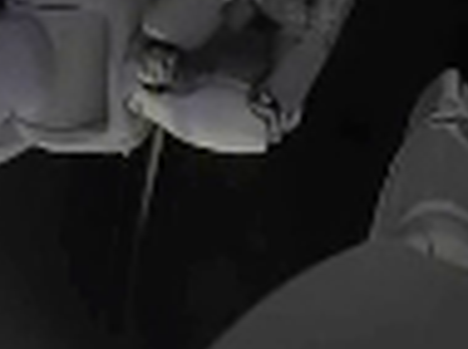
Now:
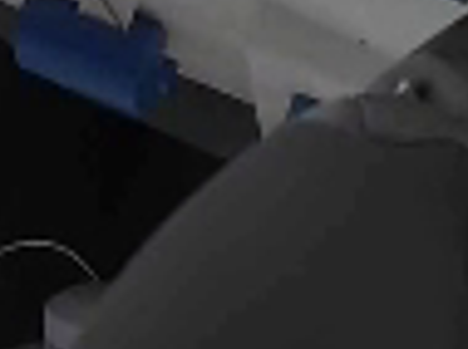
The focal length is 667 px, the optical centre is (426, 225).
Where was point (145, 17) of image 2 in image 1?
out of view
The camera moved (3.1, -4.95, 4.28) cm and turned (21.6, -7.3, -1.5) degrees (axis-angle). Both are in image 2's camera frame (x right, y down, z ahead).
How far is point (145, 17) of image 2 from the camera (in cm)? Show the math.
Match in image 1: out of view, so can't triangulate
Estimated depth ≈ 26.1 cm
